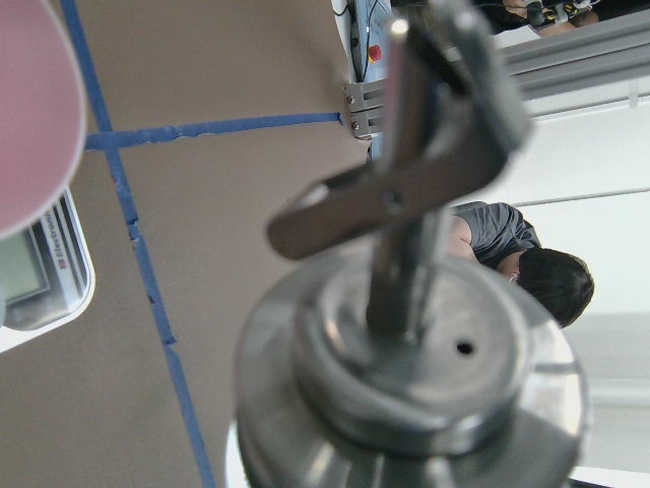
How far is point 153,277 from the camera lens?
292 mm

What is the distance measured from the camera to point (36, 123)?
117 millimetres

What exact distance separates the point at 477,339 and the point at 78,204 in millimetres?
219

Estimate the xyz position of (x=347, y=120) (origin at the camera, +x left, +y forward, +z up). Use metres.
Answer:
(-0.027, 0.587, 0.152)

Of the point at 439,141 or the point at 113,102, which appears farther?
the point at 113,102

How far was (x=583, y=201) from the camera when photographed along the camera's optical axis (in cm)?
222.0

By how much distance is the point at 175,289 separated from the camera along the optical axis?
12.11 inches

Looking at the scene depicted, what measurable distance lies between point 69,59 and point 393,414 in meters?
0.118

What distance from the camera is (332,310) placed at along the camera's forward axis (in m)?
0.131

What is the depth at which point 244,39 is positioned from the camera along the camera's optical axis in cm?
41.0

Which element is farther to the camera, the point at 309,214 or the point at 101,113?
the point at 101,113

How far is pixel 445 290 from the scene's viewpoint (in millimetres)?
135

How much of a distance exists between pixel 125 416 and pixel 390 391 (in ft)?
0.682

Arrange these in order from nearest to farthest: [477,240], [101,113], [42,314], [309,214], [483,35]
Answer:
[483,35]
[309,214]
[42,314]
[101,113]
[477,240]

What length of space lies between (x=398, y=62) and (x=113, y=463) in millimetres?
259

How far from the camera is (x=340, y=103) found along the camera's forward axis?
1.894ft

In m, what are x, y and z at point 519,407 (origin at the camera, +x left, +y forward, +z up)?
(-0.048, 0.116, -0.041)

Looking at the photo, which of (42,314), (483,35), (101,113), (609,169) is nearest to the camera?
(483,35)

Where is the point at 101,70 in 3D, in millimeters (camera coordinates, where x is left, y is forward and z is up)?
(131, 272, 100)

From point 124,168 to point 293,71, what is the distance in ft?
0.842

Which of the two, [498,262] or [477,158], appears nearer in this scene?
[477,158]

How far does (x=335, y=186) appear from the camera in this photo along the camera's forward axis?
0.114 metres

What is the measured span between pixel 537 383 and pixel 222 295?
0.265 m
